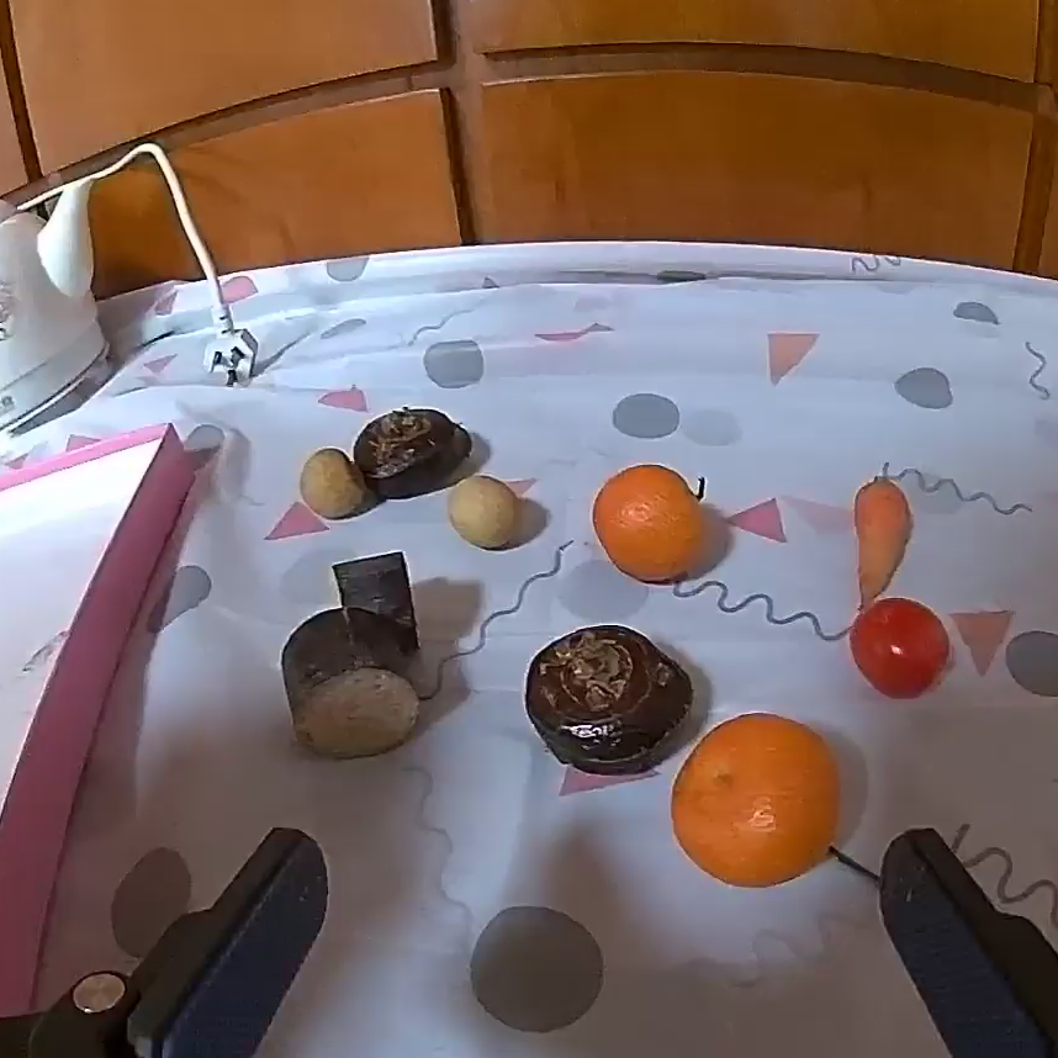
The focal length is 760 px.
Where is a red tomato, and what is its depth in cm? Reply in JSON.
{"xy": [902, 644], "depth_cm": 20.6}
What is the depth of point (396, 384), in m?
0.359
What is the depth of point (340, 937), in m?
0.162
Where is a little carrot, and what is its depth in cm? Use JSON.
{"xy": [881, 511], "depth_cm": 26.0}
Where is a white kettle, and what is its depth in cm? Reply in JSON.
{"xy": [4, 333], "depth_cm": 35.0}
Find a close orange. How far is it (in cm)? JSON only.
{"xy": [757, 783], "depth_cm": 16.1}
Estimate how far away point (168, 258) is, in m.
0.471
